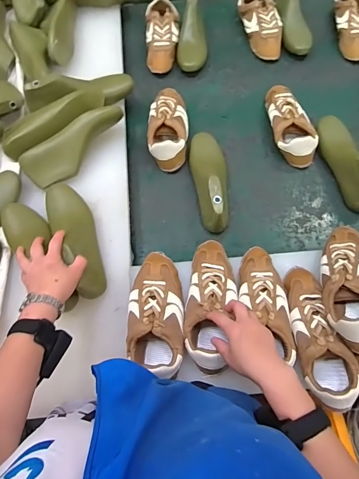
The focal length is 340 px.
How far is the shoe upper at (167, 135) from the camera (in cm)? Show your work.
Edge pixels: (167, 88), (167, 172)
Real size ≈ 19.8 cm
Apparent size = 172 - 88 = 84 px
Depth = focal length · real size / apparent size = 340 · 19.8 / 84 = 80.1 cm
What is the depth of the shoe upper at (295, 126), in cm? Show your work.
Edge pixels: (268, 90), (310, 164)
Real size ≈ 20.0 cm
Apparent size = √((310 - 268)² + (164 - 90)²) = 85 px
Depth = focal length · real size / apparent size = 340 · 20.0 / 85 = 80.0 cm
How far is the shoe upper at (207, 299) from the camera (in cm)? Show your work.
Edge pixels: (220, 243), (201, 370)
Real size ≈ 22.4 cm
Apparent size = √((220 - 201)² + (370 - 243)²) = 128 px
Depth = focal length · real size / apparent size = 340 · 22.4 / 128 = 59.5 cm
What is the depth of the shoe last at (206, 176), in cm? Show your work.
Edge pixels: (201, 132), (223, 231)
Real size ≈ 22.0 cm
Apparent size = √((223 - 201)² + (231 - 132)²) = 101 px
Depth = focal length · real size / apparent size = 340 · 22.0 / 101 = 74.1 cm
